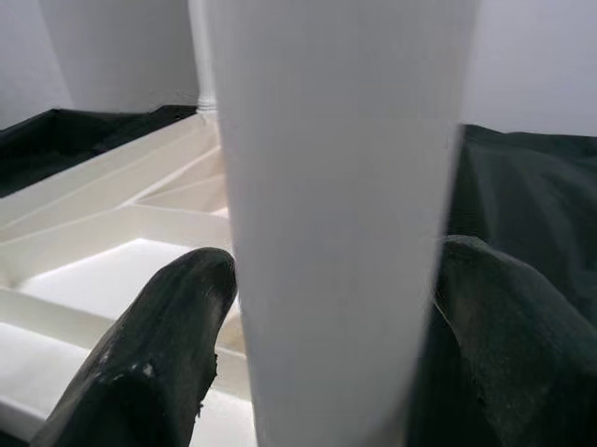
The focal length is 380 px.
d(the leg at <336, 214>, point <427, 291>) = 2.8cm.
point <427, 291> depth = 7.5cm.
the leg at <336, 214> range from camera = 6.1cm.
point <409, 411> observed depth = 8.2cm.
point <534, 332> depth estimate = 6.3cm.
